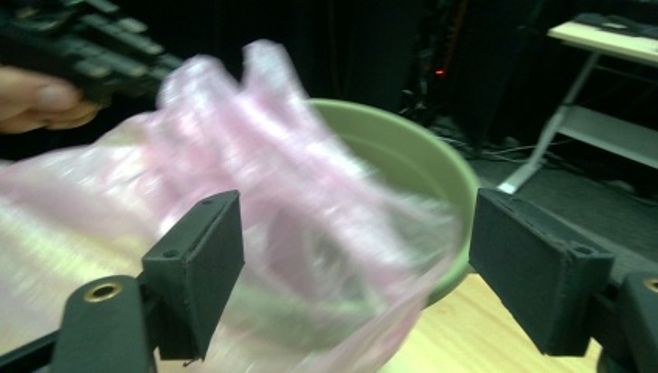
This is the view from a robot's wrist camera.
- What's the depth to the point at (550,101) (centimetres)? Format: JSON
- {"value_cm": 171}
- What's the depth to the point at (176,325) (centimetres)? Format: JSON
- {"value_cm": 7}
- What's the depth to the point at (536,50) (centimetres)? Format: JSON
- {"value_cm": 149}
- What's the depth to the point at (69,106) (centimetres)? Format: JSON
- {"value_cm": 24}
